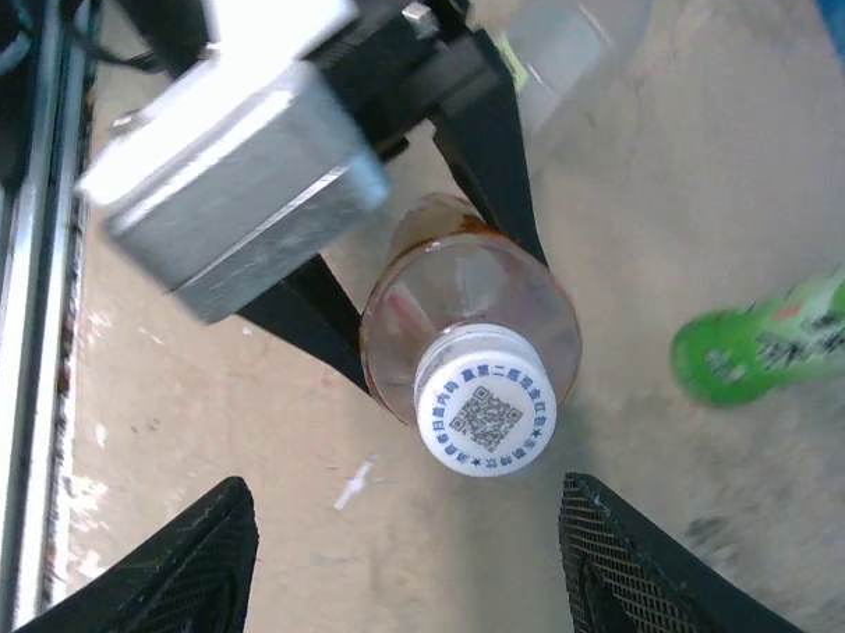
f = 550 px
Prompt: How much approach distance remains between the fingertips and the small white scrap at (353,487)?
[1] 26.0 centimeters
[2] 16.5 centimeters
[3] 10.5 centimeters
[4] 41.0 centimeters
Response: [2]

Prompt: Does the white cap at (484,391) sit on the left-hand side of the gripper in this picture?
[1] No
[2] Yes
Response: [1]

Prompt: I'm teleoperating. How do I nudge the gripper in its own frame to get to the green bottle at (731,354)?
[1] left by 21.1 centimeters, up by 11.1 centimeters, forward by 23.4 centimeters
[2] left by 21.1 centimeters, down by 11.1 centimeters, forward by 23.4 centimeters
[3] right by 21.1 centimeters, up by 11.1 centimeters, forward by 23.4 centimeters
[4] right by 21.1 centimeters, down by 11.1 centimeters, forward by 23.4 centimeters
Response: [4]

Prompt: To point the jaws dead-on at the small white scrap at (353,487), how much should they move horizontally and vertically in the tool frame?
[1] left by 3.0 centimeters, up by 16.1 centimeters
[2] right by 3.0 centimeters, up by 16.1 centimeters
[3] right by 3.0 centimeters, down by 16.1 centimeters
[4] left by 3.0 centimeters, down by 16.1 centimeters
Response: [4]

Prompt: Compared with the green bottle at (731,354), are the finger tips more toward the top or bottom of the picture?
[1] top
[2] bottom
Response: [2]

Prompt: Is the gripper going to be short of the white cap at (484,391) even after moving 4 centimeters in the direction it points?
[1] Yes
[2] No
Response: [2]

